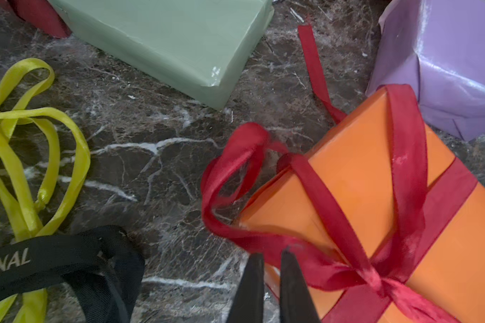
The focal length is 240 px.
Which direction and how far sideways to align the fingertips with the lilac box at column 451, row 42? Report lengths in inches.
Right: 7.3 inches

Relative move from jaws to the red ribbon at column 371, row 280? Report lengths in inches.
Right: 1.9 inches / down: 0.9 inches / forward: 0.4 inches

Are my finger tips less than 9.6 inches off from the orange box at column 484, row 272?
Yes

how much up/down does the arm need to go, in the end effector's frame, to face the lilac box at column 451, row 42 straight on
Report lengths in inches.
Up: 2.2 inches

